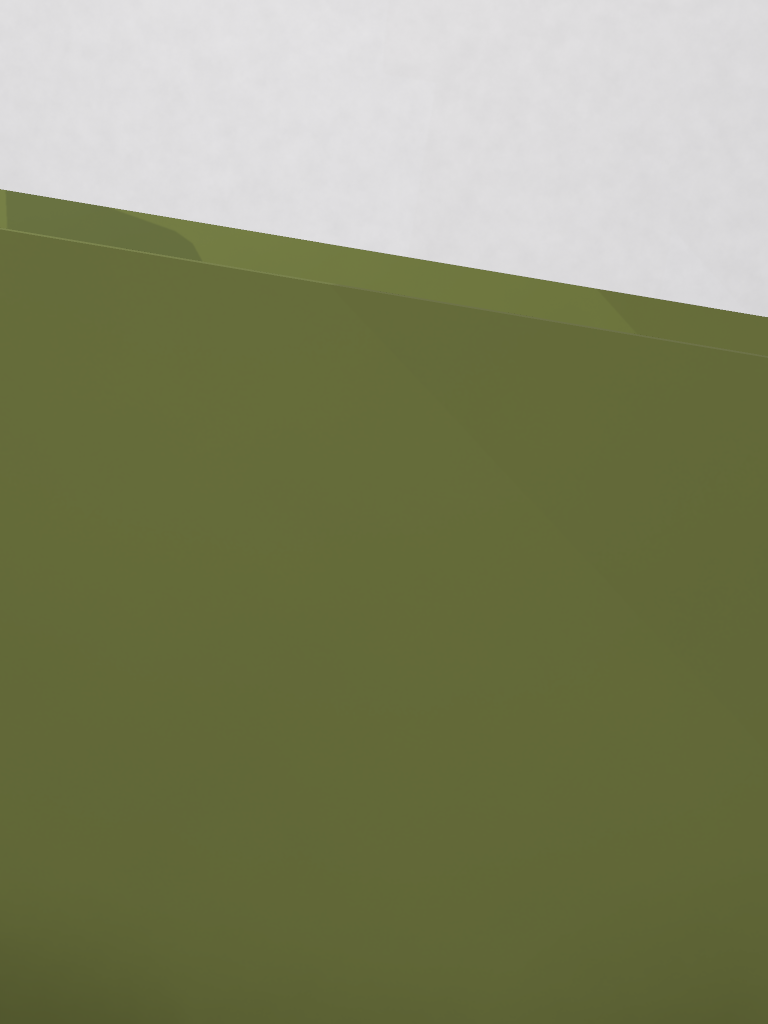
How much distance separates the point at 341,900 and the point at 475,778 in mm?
38

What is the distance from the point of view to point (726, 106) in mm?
3119

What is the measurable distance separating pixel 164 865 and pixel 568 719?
0.088m

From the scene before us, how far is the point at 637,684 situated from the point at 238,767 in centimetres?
8.1

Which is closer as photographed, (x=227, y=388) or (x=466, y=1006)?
(x=227, y=388)

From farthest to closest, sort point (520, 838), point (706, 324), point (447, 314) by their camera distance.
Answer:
point (706, 324) > point (520, 838) > point (447, 314)

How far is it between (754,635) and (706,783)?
0.032 meters

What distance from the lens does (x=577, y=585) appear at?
0.792 ft

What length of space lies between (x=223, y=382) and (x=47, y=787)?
0.091 meters

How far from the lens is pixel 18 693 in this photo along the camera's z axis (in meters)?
0.252

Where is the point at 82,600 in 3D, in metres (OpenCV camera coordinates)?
(-0.059, 0.017, 0.247)

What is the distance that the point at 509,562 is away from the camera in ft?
0.791

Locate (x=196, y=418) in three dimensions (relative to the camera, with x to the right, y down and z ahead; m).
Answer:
(-0.035, -0.018, 0.238)

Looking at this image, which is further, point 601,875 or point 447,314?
point 601,875

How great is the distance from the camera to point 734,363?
0.231 meters

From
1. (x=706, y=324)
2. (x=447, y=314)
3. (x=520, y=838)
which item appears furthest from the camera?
(x=706, y=324)

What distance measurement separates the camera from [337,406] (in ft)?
0.776

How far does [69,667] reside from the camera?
250 millimetres

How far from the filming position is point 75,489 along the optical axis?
0.242 metres

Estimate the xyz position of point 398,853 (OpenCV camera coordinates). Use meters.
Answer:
(0.003, 0.069, 0.255)

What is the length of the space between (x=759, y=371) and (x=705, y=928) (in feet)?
0.370

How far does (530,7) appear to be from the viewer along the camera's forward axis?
311.2 cm
